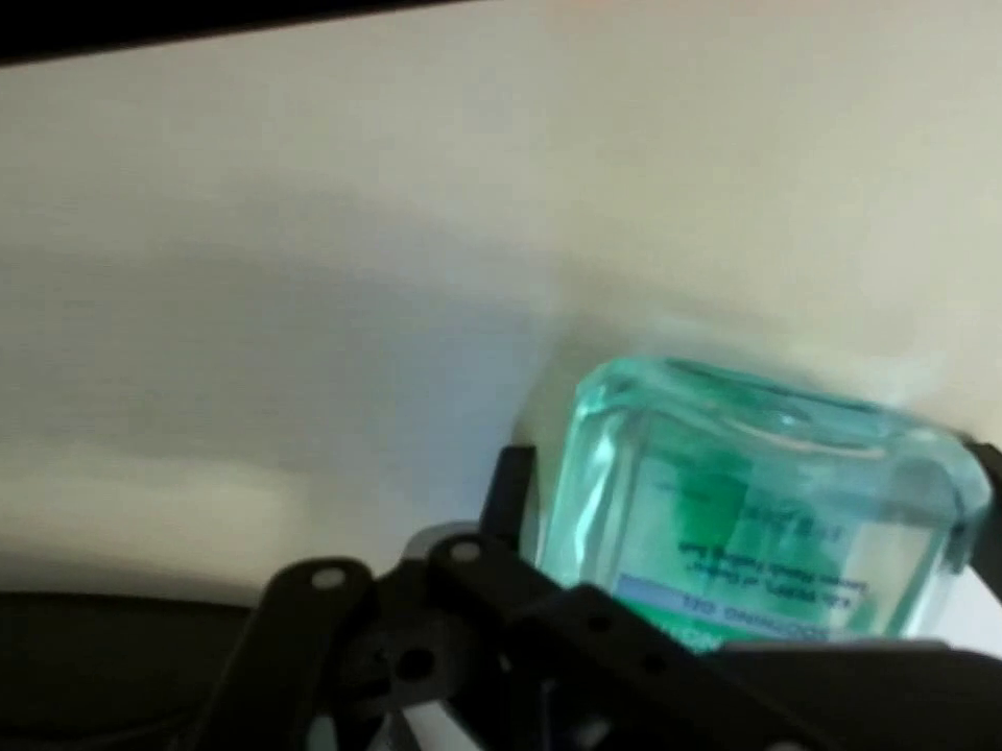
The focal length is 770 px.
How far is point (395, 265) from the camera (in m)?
0.15
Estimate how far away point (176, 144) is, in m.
0.15
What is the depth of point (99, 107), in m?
0.14
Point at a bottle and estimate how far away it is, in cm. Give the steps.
Pixel: (769, 507)
Edge pixels: (560, 473), (962, 569)
Size in the image = sqrt((962 - 560)**2 + (569 - 473)**2) = 413 px
Actual size ~ 8.0 cm
Distance from the camera = focal length * actual size / size in the image = 770 * 8.0 / 413 = 14.9 cm
